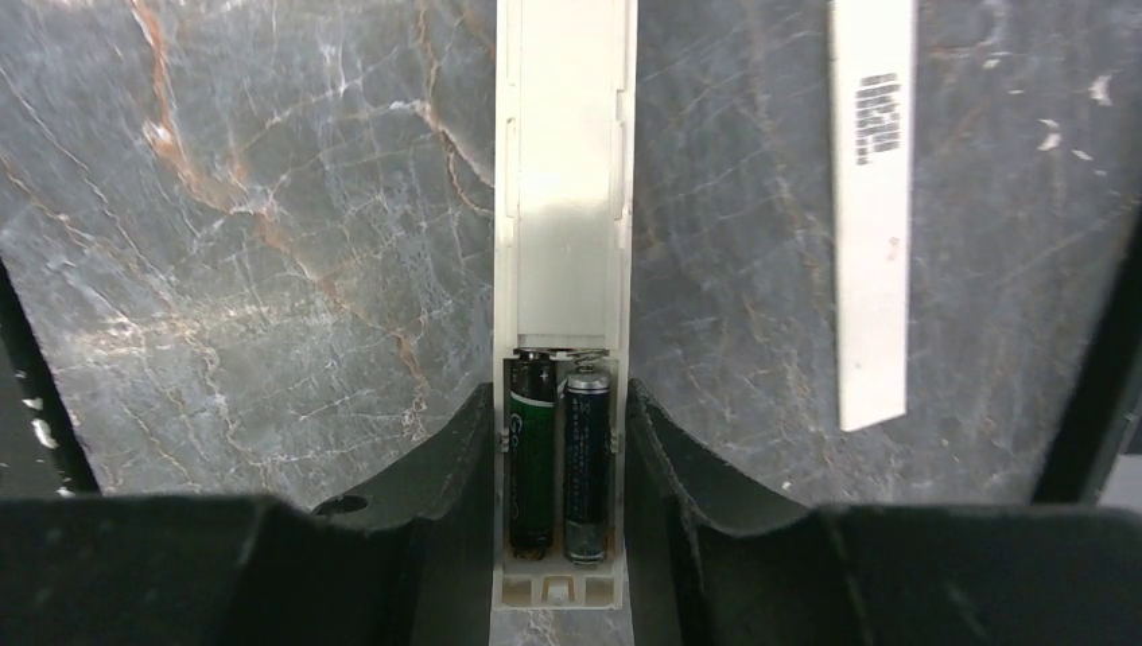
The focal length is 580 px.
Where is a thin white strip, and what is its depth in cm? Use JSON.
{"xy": [874, 26], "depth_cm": 17.8}
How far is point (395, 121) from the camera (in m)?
0.157
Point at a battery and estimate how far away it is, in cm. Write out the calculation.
Location: (589, 382)
Endpoints: (585, 563), (588, 368)
Size in pixels = √((588 − 585)² + (563 − 368)²) = 195 px
Real size ≈ 4.2 cm
Depth = focal length × real size ÷ size in pixels = 580 × 4.2 ÷ 195 = 12.5 cm
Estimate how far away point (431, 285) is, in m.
0.172
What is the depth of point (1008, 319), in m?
0.231
